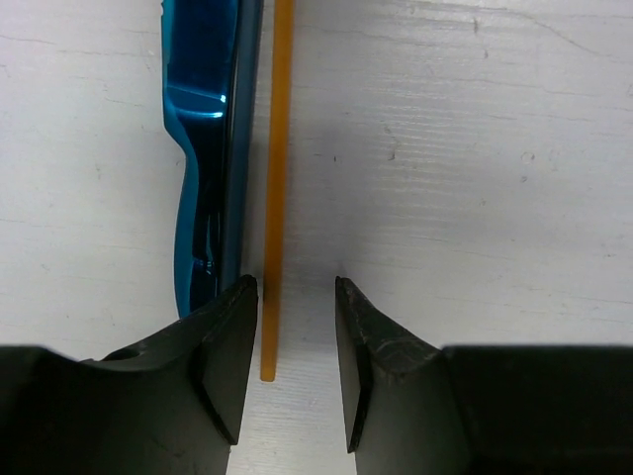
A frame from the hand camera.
> How far does the thin gold-brown chopstick located at (277,178) sit from the blue utensil located at (202,149) in millimeters? Roughly is fine.
approx. 25 mm
> For this image, determine the depth of the blue utensil located at (202,149). Use millimeters. Roughly is fine.
approx. 119 mm
> how far away is the thin gold-brown chopstick located at (277,178) from the camera in this shot
Use millimeters. Roughly is fine.
approx. 128 mm
> The surface at (76,326) vs the surface at (16,27), which is nearer the lens?
the surface at (16,27)
> What is the distance between the camera and the surface at (458,43) in millimeters? Roughly is fine.
approx. 103 mm
> What distance is the surface at (283,279) from the camera at in millimeters? Roughly is fine.
approx. 151 mm
> How far is the surface at (405,194) from me, looking through this camera in millimeters? Roughly is fine.
approx. 128 mm
